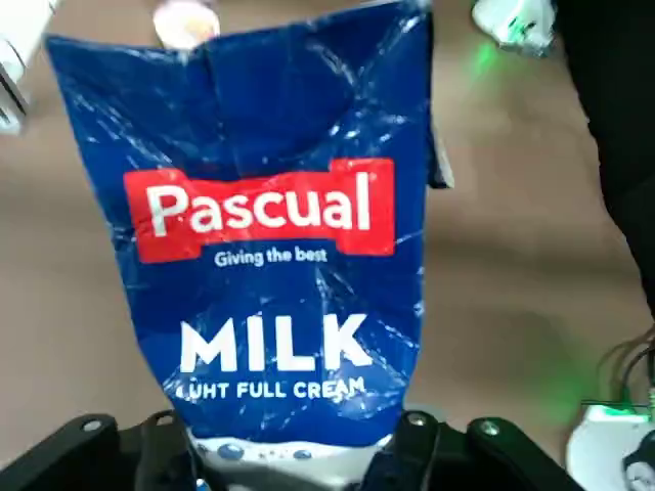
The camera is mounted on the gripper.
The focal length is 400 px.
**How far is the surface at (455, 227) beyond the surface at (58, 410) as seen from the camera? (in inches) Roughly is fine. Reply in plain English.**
I'd say 9 in.

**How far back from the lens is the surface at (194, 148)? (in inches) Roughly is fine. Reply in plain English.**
Its depth is about 3 in.

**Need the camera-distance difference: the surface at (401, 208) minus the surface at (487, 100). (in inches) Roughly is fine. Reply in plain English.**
About -32 in.

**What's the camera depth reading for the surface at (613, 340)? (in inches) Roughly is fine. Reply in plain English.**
28 in or so.

